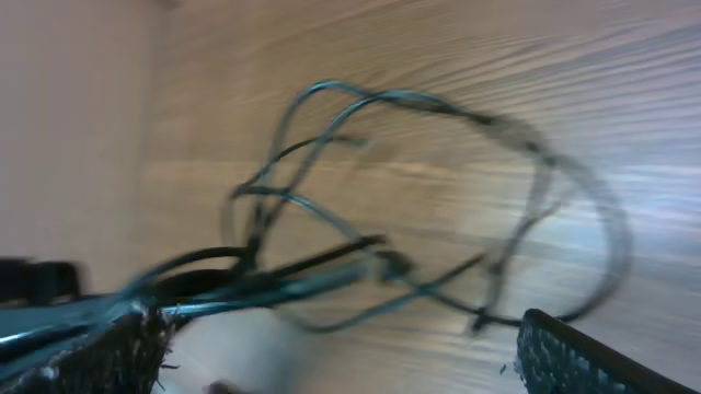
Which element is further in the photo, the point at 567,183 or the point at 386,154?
the point at 386,154

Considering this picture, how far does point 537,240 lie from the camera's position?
32.2cm

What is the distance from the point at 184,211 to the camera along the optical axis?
709mm

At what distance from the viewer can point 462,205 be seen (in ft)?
1.207

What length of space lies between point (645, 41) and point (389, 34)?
0.262 meters

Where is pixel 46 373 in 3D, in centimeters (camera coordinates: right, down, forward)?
(-5.1, 3.1, 6.0)

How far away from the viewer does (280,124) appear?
0.559 meters

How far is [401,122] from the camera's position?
0.425 m

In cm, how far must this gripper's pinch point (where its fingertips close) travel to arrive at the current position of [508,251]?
28.6

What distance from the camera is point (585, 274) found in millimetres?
297

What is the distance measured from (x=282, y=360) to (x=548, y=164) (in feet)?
1.374

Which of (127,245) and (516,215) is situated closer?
(516,215)

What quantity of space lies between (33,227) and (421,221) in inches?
29.96

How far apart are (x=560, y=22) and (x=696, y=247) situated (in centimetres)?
22.1

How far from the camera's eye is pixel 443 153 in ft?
1.271

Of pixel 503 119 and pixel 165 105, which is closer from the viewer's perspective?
pixel 503 119

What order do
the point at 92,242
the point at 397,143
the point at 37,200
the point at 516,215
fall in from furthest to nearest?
1. the point at 92,242
2. the point at 37,200
3. the point at 397,143
4. the point at 516,215

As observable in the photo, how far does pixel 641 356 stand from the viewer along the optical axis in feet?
0.885

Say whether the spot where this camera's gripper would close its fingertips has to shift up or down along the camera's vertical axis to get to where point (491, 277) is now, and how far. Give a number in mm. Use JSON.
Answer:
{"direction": "down", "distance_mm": 45}

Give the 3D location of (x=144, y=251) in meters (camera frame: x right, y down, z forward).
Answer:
(-0.462, 0.128, 0.801)

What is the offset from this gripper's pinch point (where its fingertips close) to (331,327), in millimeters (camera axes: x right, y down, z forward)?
(-20, 135, 358)

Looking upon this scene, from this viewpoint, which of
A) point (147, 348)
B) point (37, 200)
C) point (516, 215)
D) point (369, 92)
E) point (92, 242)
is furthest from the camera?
point (92, 242)

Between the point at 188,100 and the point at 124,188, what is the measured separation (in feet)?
0.881

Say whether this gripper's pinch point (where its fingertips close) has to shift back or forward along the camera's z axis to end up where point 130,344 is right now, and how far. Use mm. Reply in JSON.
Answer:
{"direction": "back", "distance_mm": 20}

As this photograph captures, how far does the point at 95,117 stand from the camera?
0.769 m

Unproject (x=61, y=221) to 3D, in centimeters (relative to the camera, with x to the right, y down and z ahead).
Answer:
(-59.1, 5.5, 72.7)

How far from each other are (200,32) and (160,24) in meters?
0.196
